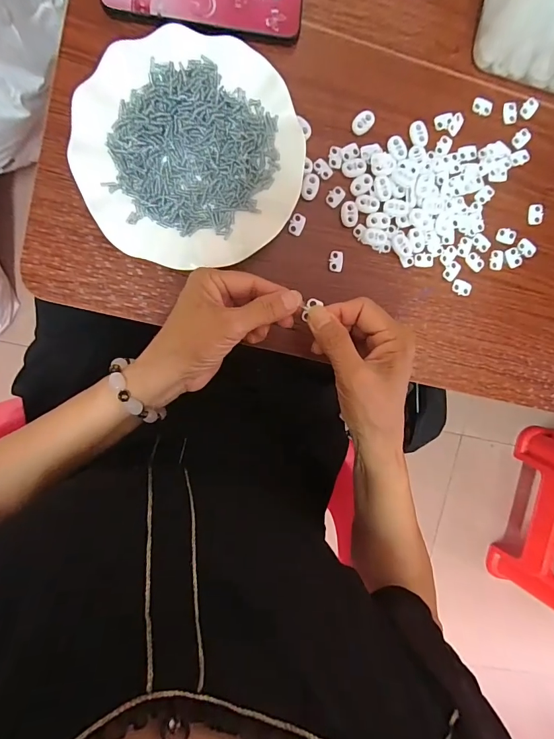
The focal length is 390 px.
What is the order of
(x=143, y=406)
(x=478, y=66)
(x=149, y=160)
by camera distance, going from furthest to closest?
(x=478, y=66) > (x=149, y=160) > (x=143, y=406)

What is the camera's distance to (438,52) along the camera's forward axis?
0.36 metres

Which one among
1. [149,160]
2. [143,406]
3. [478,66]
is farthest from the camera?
[478,66]

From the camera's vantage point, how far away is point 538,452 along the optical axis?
922 mm

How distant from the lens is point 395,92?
359 millimetres

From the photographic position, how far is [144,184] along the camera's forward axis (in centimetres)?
33.0

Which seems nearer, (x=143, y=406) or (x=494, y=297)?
(x=143, y=406)

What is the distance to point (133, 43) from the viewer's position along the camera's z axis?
0.31m

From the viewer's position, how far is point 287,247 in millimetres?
355

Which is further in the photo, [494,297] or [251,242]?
[494,297]

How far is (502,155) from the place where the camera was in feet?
1.21

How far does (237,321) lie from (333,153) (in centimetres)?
20.0

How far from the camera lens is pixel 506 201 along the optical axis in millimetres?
376

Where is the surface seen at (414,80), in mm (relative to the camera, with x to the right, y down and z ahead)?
(127, -267, 358)

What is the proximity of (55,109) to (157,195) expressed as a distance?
4.31 inches

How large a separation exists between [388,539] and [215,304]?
25.0cm

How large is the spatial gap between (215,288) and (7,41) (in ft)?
1.76

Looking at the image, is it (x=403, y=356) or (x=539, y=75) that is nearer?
(x=403, y=356)

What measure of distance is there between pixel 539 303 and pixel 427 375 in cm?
13.5

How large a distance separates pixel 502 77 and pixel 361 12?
0.472ft

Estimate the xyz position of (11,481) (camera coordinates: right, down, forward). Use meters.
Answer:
(-0.194, 0.082, 0.284)

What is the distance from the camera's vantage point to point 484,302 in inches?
15.13

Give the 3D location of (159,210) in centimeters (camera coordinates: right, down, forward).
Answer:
(-10.1, -13.6, 33.3)
